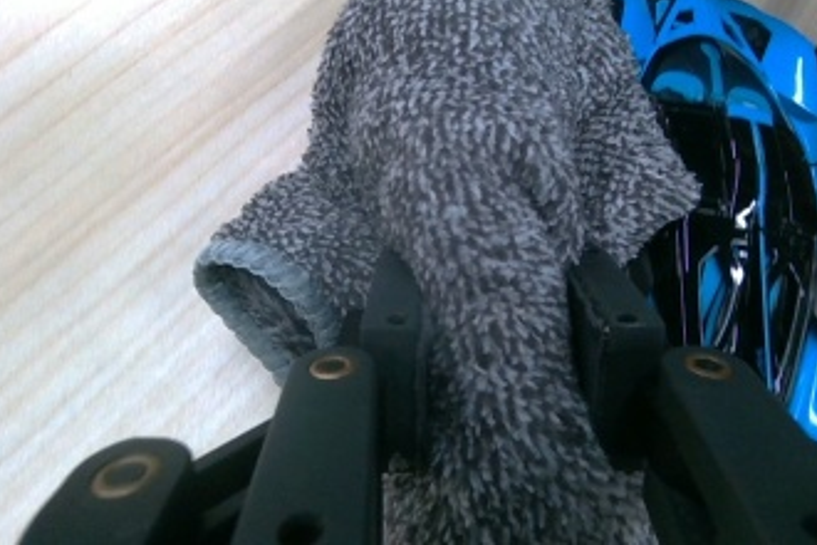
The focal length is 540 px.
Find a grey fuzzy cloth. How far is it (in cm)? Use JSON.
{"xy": [491, 159], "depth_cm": 7.9}
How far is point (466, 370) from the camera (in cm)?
7.2
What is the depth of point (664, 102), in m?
0.128
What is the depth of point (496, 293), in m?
0.074
